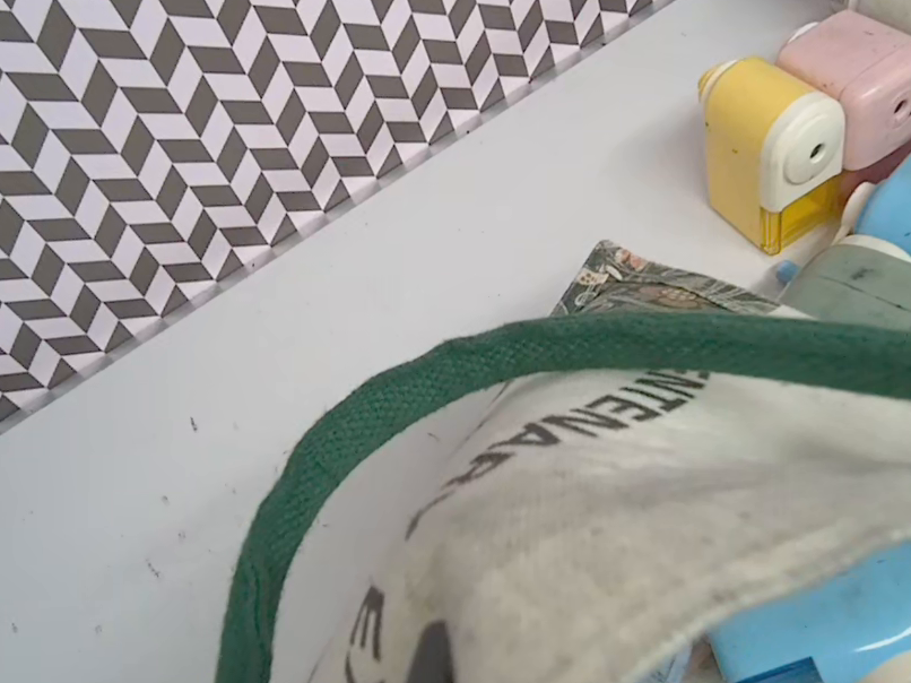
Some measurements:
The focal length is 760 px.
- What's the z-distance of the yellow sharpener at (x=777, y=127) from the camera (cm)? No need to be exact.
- 41 centimeters
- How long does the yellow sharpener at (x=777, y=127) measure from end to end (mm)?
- 105 millimeters
